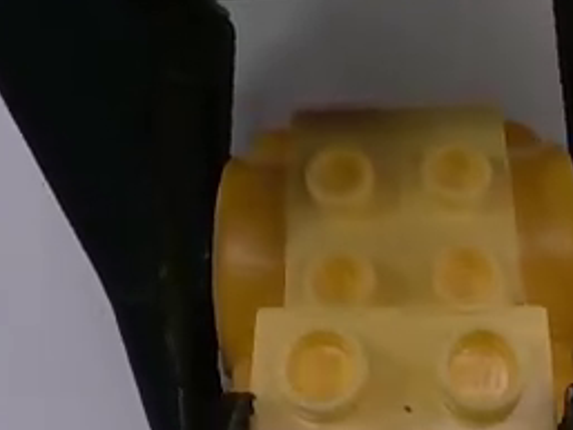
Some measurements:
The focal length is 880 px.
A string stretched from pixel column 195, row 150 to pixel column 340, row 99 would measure 0.06 m.
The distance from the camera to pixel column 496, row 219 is 0.11 m.
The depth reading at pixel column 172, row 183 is 0.12 m.
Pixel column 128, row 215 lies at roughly 0.12 m from the camera.
